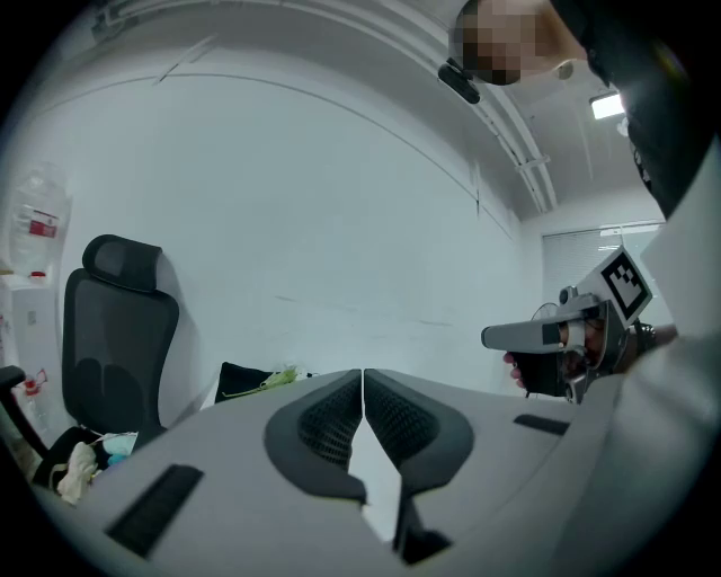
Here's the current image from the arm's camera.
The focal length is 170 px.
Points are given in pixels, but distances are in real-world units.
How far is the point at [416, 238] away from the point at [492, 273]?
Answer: That's roughly 0.958 m.
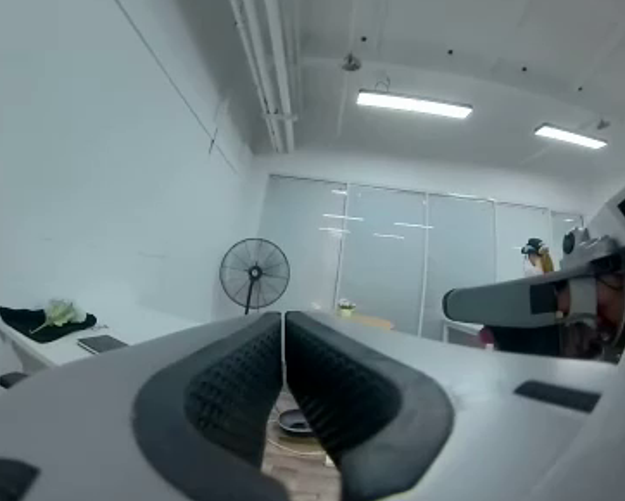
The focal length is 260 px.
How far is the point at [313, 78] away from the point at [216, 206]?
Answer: That's roughly 2.006 m.
